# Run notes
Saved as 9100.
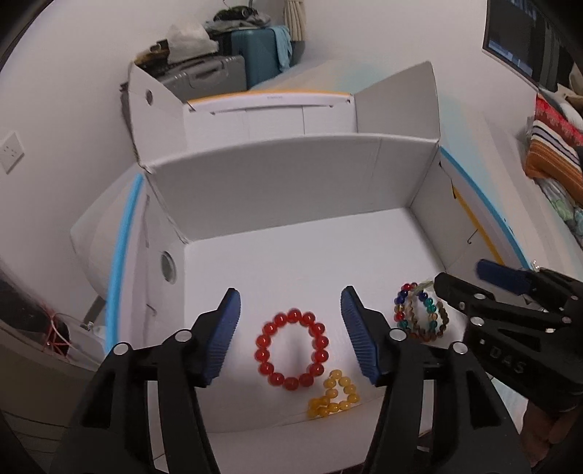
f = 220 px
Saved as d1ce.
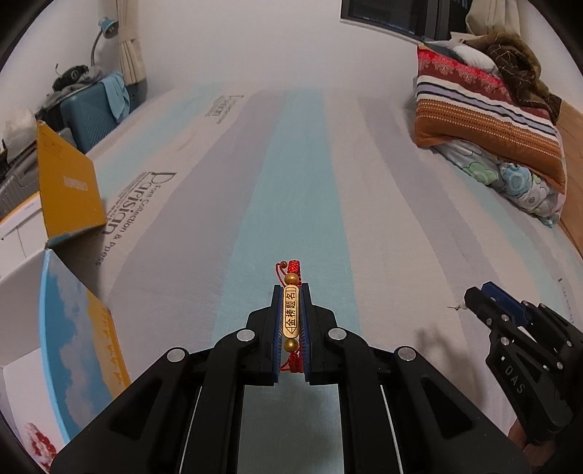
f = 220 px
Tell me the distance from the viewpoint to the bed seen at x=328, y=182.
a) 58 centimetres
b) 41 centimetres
b) 41 centimetres
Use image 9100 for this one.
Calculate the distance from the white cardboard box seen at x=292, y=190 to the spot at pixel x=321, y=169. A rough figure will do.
4 centimetres
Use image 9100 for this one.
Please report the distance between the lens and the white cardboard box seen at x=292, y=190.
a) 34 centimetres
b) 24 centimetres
b) 24 centimetres
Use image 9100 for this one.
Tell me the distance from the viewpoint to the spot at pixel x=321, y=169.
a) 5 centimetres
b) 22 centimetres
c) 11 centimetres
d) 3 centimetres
b) 22 centimetres
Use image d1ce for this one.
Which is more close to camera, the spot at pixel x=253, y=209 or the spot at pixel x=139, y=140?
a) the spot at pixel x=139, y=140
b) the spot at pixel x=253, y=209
b) the spot at pixel x=253, y=209
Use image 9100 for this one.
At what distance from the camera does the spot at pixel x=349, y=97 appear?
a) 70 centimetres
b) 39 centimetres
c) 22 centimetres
b) 39 centimetres
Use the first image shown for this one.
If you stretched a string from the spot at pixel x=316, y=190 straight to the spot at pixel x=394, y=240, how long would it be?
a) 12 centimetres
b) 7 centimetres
a) 12 centimetres
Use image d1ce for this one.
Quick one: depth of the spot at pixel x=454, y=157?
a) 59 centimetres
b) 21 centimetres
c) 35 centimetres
a) 59 centimetres
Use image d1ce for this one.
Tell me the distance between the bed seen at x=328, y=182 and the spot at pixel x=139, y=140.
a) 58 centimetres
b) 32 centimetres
a) 58 centimetres
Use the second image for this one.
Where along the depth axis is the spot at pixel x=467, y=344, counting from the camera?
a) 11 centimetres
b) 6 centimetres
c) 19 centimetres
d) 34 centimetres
c) 19 centimetres
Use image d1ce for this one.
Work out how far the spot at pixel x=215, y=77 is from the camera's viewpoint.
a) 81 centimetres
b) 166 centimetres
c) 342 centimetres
a) 81 centimetres
